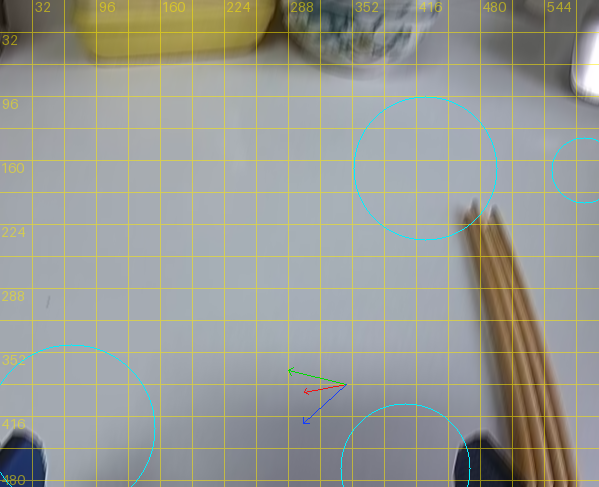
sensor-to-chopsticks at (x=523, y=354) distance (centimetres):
20.9
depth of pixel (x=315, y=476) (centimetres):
16.2
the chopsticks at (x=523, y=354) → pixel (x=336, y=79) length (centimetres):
22.8
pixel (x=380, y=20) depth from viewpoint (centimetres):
30.6
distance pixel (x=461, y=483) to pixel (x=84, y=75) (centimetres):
32.2
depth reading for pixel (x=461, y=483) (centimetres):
10.6
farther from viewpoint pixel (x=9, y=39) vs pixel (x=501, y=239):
pixel (x=9, y=39)
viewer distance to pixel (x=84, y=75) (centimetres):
31.1
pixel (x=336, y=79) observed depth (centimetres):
35.1
